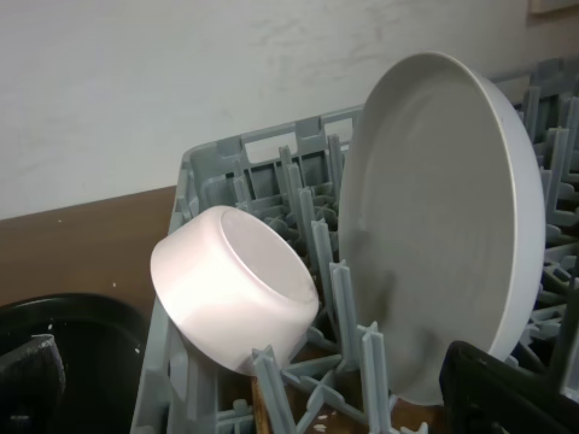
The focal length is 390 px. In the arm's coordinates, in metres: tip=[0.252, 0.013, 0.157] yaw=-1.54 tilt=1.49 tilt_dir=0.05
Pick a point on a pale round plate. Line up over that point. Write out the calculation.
Pale round plate: at (440, 222)
Spot straight below the gripper: below the image
Offset right in the image ≈ 0.097 m
Offset up in the image ≈ 0.122 m
Image right, in the arm's axes = (cos(yaw), sin(yaw)) = (cos(-1.54), sin(-1.54)) = (0.031, -1.000)
Image up, in the arm's axes = (-sin(yaw), cos(yaw)) = (1.000, 0.031)
Move = offset right × image right + offset up × image up = 0.097 × (0.031, -1.000) + 0.122 × (1.000, 0.031) = (0.125, -0.093) m
Goal = tip + move = (0.252, 0.013) + (0.125, -0.093) = (0.377, -0.080) m
Length of the move = √(0.125² + (-0.093)²) = 0.156 m
Lined up to begin with (within 0.02 m)? 0.156 ≥ 0.02, so no
